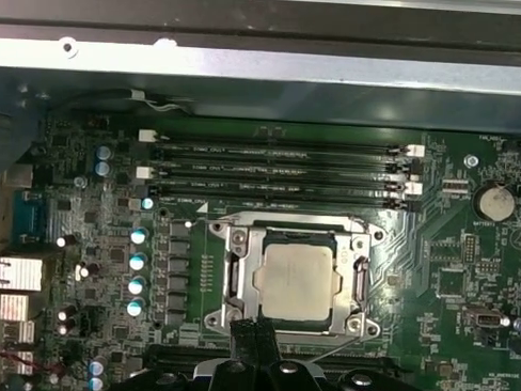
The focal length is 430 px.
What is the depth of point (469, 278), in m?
0.25
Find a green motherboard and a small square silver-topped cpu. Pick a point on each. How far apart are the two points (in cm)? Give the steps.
Green motherboard: at (136, 190), depth: about 23.1 cm
Small square silver-topped cpu: at (295, 280), depth: about 23.9 cm
Gap in the image plane: about 10.2 cm
Depth gap = 23.9 - 23.1 = 0.8 cm
Distance = sqrt(gap in the image plane^2 + depth gap^2) = sqrt(10.2^2 + 0.8^2) = 10.2 cm
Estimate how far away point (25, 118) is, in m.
0.19
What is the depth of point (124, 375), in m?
0.25
